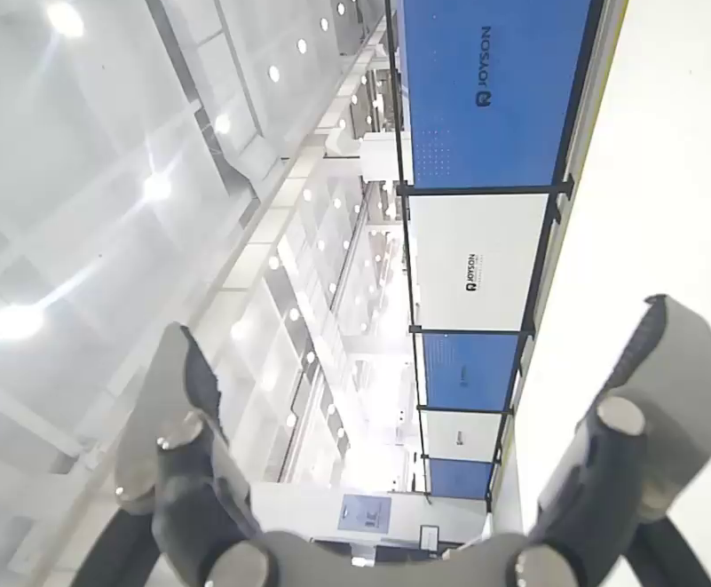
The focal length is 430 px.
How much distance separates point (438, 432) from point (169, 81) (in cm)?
468.8

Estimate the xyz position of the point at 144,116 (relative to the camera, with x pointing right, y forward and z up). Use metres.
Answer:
(-2.027, 4.319, 1.756)

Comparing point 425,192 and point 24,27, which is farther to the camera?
point 24,27

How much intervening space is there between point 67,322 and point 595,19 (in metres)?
5.225

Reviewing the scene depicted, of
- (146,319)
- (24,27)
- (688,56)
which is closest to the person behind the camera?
(688,56)

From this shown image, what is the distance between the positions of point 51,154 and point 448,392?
4007 mm

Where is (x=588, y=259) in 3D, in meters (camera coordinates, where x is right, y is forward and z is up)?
(0.265, 0.414, 0.038)

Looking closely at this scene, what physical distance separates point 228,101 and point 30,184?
2573 mm

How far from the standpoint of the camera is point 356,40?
26.262 ft

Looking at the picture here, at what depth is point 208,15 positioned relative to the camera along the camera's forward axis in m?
4.708

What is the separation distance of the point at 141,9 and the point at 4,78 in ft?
4.756

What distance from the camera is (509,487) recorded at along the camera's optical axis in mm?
3734

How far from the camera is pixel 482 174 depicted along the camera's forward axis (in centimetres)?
242.1

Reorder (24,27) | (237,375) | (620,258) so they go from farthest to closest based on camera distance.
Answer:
1. (237,375)
2. (24,27)
3. (620,258)

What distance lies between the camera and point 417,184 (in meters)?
2.547

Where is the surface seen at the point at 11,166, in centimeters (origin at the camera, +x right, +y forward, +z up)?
(-253.9, 340.1, 95.3)

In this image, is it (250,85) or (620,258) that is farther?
(250,85)

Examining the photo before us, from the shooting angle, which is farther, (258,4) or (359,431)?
(359,431)

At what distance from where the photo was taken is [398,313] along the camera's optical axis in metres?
7.462

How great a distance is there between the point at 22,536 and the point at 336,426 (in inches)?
172.01

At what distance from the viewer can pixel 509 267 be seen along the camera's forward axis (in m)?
2.828

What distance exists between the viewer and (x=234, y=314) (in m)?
6.341

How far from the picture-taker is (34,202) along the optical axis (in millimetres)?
3635
